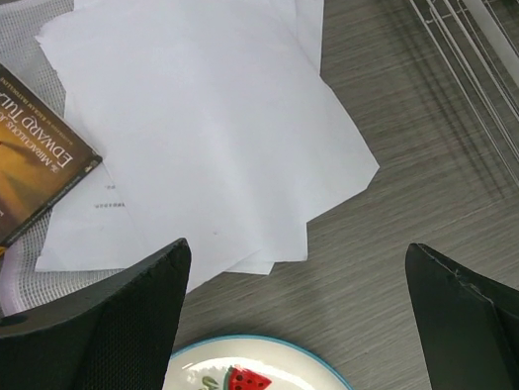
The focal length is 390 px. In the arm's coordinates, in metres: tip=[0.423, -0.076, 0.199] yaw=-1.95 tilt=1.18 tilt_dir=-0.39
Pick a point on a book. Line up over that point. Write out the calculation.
Book: at (43, 158)
Spot straight below the gripper: (297, 290)
Offset right in the picture ≈ -0.209 m
Offset up in the picture ≈ 0.102 m
Picture right, in the arm's axes = (cos(yaw), sin(yaw)) = (cos(-1.95), sin(-1.95)) = (-0.370, -0.929)
Picture up, in the arm's axes = (-sin(yaw), cos(yaw)) = (0.929, -0.370)
Move = offset right × picture right + offset up × picture up = -0.209 × (-0.370, -0.929) + 0.102 × (0.929, -0.370) = (0.172, 0.156) m
Target = tip + move = (0.423, -0.076) + (0.172, 0.156) = (0.595, 0.080) m
Distance to move = √(0.172² + 0.156²) = 0.232 m
Lined up before moving (within 0.02 m)? 0.232 ≥ 0.02, so no
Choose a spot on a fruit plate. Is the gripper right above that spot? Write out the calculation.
Fruit plate: at (231, 386)
Spot straight below the gripper: (297, 290)
Offset right in the picture ≈ -0.048 m
Offset up in the picture ≈ -0.072 m
Picture right, in the arm's axes = (cos(yaw), sin(yaw)) = (cos(-1.95), sin(-1.95)) = (-0.370, -0.929)
Picture up, in the arm's axes = (-sin(yaw), cos(yaw)) = (0.929, -0.370)
Move = offset right × picture right + offset up × picture up = -0.048 × (-0.370, -0.929) + (-0.072) × (0.929, -0.370) = (-0.049, 0.071) m
Target = tip + move = (0.423, -0.076) + (-0.049, 0.071) = (0.374, -0.005) m
Distance to move = √((-0.049)² + 0.071²) = 0.086 m
Lined up (within 0.02 m)? 0.086 ≥ 0.02, so no
